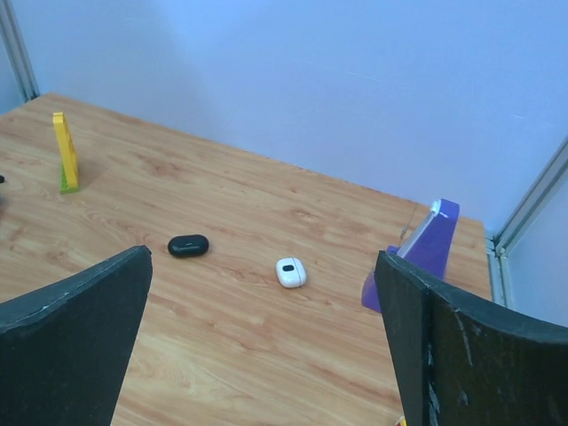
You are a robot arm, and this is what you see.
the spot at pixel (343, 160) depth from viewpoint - 82.9 cm
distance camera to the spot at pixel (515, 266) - 73.8 cm
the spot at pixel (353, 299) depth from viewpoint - 61.5 cm
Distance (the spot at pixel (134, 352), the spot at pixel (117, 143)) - 51.6 cm
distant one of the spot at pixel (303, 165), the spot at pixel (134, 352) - the spot at pixel (303, 165)
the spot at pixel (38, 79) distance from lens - 96.4 cm
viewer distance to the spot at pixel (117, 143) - 84.5 cm
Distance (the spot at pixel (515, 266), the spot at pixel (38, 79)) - 119.3 cm
